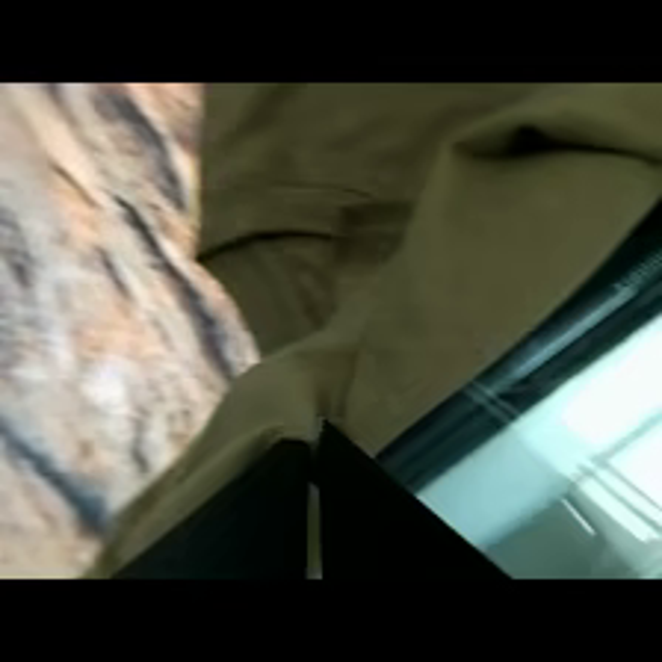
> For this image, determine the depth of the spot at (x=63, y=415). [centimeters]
Close to 35.0 centimeters.
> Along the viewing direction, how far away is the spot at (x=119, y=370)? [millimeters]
The camera is 345 millimeters from the spot at (x=119, y=370).
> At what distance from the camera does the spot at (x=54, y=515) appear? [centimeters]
Somewhere near 35.4 centimeters.
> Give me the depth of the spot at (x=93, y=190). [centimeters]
Around 33.9 centimeters.
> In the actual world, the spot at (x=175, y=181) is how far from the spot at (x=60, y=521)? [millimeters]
Around 177 millimeters.
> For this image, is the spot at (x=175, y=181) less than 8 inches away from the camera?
No.
